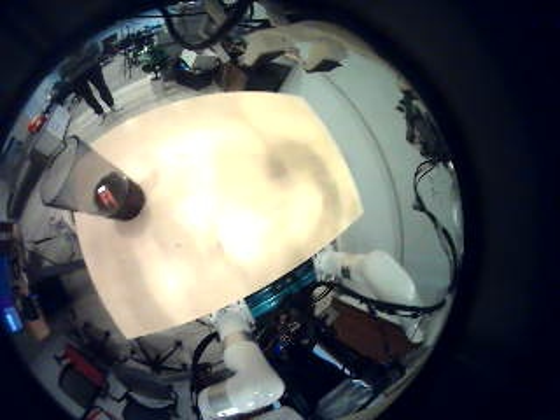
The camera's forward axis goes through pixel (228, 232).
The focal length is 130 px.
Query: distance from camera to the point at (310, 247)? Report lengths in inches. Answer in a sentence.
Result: The point at (310, 247) appears at a camera distance of 16.8 in.
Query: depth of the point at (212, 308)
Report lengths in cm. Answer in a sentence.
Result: The point at (212, 308) appears at a camera distance of 36.3 cm.
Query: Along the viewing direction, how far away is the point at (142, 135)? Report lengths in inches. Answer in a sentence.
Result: The point at (142, 135) has a depth from the camera of 12.9 in.
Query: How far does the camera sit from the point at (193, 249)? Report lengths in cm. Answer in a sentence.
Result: The camera sees the point at (193, 249) at a depth of 35.7 cm.
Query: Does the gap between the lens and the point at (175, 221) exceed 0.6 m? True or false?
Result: false
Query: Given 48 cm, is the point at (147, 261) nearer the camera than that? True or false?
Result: true
